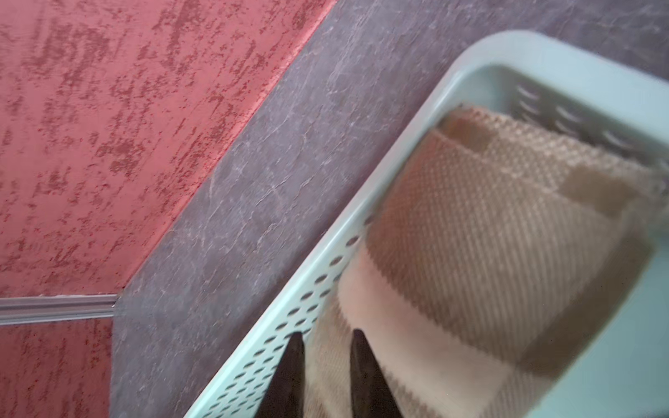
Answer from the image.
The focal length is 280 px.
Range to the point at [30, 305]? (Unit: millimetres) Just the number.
551

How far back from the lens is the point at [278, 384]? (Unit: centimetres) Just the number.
7.5

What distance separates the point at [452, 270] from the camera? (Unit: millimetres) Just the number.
117

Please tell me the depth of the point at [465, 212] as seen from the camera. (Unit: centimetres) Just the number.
11.5

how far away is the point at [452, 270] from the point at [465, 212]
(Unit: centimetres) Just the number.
2.2

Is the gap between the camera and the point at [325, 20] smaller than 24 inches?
Yep.

